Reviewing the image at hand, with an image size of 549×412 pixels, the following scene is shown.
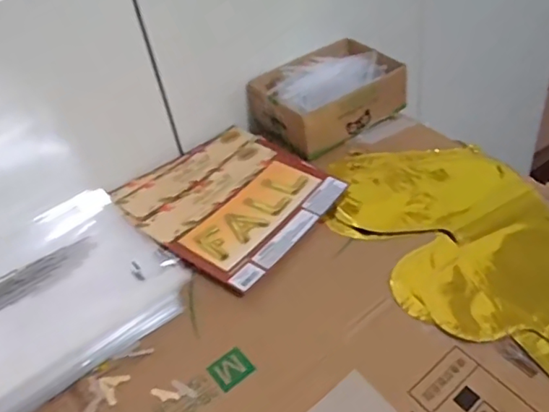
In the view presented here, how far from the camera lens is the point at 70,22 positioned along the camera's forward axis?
0.602 m

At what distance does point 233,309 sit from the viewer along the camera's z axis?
1.814ft

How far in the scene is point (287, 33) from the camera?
109.8 centimetres

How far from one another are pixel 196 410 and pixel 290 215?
23.3cm

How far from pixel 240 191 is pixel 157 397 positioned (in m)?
0.252

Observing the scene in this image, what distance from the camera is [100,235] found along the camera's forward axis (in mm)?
629

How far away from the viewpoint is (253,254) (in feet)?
1.953

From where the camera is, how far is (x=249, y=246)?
0.606 metres

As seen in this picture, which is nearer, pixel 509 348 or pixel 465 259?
pixel 509 348

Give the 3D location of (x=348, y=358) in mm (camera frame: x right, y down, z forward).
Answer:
(68, 137, 500)

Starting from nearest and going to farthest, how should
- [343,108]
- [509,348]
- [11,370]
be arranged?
[509,348] < [11,370] < [343,108]

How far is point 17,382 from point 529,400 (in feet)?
1.459

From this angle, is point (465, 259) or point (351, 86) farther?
point (351, 86)

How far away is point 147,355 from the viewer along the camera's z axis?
534 millimetres

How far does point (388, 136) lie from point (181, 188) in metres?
0.282

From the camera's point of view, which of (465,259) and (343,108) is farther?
(343,108)

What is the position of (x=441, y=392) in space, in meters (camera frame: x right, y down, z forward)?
(0.143, 0.158, 0.466)

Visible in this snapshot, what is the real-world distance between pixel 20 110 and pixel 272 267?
12.57 inches

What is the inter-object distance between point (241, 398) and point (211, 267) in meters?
0.143

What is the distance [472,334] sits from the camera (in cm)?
49.5

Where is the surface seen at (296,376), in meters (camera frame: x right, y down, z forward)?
(0.021, 0.149, 0.497)

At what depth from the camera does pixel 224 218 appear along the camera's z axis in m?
0.637

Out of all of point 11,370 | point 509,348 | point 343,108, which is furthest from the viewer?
point 343,108
